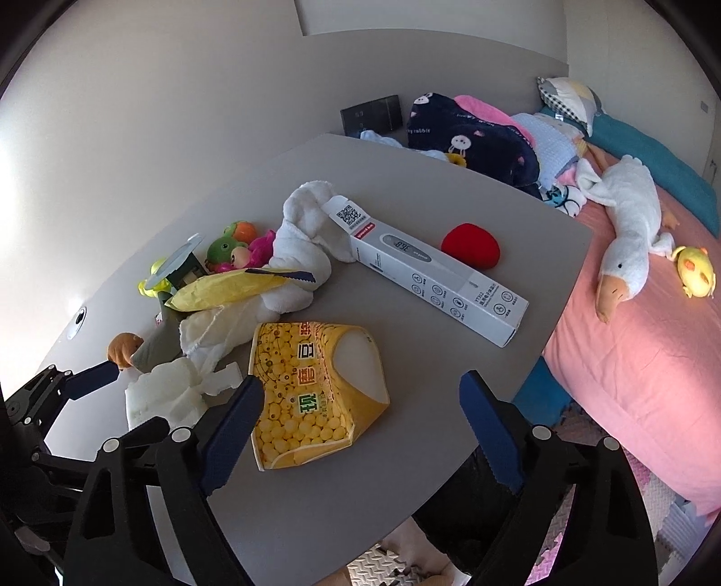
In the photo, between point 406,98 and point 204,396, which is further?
point 406,98

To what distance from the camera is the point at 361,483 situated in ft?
0.439

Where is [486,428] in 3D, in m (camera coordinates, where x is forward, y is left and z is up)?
(0.081, -0.043, -0.043)

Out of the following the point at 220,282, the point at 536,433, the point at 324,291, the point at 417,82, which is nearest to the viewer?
the point at 536,433

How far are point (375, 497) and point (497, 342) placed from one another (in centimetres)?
12.5

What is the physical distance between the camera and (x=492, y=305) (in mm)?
160

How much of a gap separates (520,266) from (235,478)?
0.888ft

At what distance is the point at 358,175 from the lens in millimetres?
335

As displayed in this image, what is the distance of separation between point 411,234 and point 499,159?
1.068 feet

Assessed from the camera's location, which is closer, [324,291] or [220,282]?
[220,282]

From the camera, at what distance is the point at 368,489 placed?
0.430ft

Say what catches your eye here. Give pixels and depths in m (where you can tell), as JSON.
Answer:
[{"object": "yellow soybean-milk bag", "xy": [307, 402], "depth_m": 0.155}, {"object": "pink bed", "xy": [640, 361]}, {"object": "plush goose", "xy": [627, 253]}, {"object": "red sponge", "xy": [471, 246], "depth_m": 0.202}, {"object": "white thermometer box", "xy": [432, 280], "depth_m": 0.179}]

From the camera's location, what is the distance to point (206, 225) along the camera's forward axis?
33.1 cm

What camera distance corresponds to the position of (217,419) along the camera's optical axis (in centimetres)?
7.5

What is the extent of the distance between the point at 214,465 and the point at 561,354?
2.862 ft

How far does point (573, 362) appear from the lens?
619 millimetres

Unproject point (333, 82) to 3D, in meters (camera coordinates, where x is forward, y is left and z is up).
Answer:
(0.411, 0.052, 0.429)

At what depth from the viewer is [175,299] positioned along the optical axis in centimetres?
19.3
